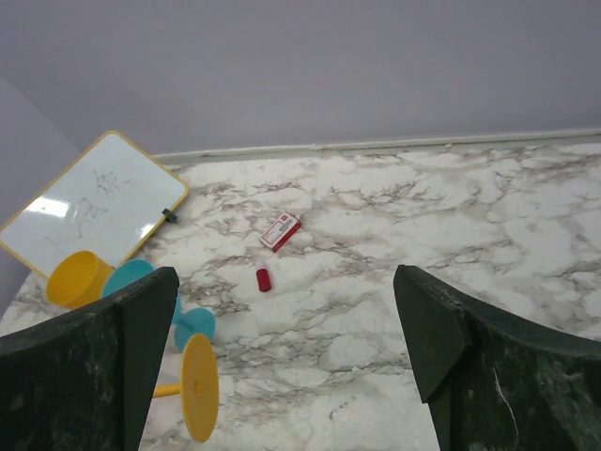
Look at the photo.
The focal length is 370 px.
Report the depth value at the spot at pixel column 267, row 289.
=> ~593 millimetres.
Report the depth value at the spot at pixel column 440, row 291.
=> ~109 millimetres.
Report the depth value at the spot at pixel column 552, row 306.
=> ~466 millimetres.
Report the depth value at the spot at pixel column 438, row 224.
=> ~577 millimetres.
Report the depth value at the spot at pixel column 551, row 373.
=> ~58 millimetres.
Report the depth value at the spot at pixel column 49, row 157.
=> ~875 millimetres.
